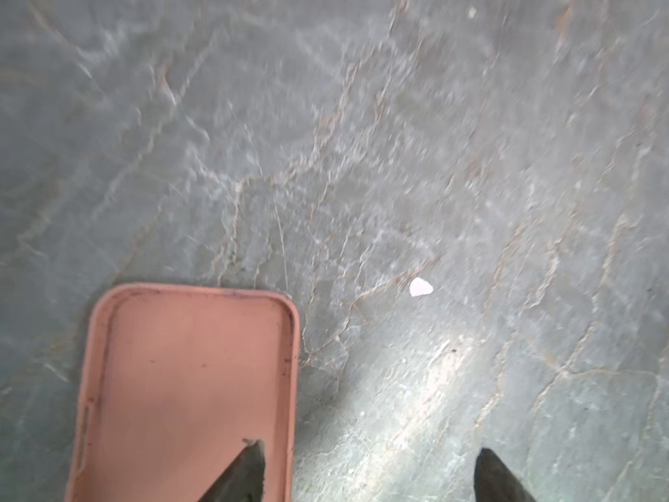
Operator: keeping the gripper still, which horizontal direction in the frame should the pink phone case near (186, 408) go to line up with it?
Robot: Right.
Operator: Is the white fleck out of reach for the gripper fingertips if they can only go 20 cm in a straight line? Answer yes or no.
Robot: No.
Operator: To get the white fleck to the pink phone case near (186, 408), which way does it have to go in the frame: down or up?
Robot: Down.
